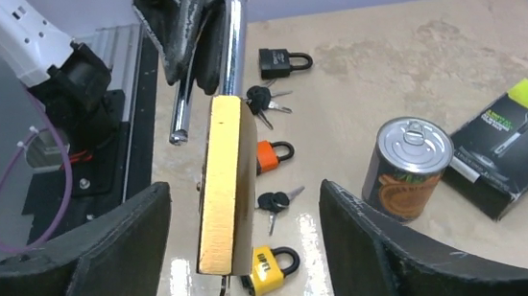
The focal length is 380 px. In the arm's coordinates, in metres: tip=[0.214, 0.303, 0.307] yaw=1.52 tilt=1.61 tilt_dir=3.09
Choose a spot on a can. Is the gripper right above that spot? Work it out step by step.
Can: at (413, 149)
Where the gripper would land: (243, 189)
Offset right in the image ≈ 0.156 m
Offset up in the image ≈ 0.162 m
Image right, in the arm's axes = (cos(yaw), sin(yaw)) = (cos(1.52), sin(1.52)) = (0.051, 0.999)
Image up, in the arm's axes = (-sin(yaw), cos(yaw)) = (-0.999, 0.051)
Move = offset right × image right + offset up × image up = 0.156 × (0.051, 0.999) + 0.162 × (-0.999, 0.051) = (-0.154, 0.164) m
New position = tip + move = (0.214, 0.303) + (-0.154, 0.164) = (0.060, 0.467) m
Distance to move = √((-0.154)² + 0.164²) = 0.225 m
Lined up (within 0.02 m)? 0.225 ≥ 0.02, so no
